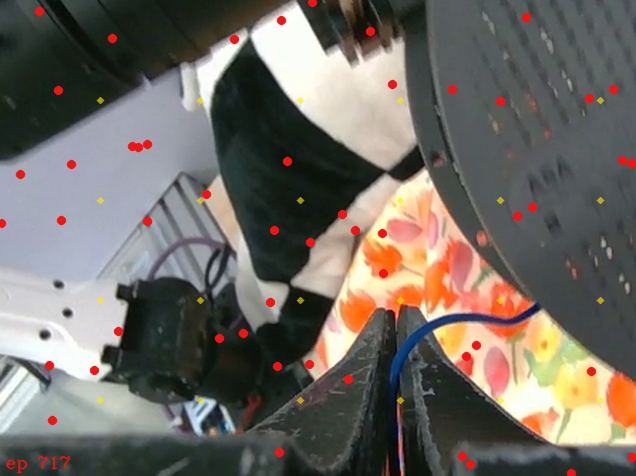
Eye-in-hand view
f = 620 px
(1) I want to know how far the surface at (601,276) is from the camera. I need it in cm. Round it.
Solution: 13 cm.
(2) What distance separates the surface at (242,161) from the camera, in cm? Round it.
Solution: 49 cm.
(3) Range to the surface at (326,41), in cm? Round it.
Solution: 18 cm.
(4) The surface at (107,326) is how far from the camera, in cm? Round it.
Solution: 46 cm.
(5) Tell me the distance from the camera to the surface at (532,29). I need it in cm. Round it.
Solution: 12 cm.
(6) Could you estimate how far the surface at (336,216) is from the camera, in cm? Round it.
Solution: 50 cm.
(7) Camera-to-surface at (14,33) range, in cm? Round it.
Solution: 18 cm.
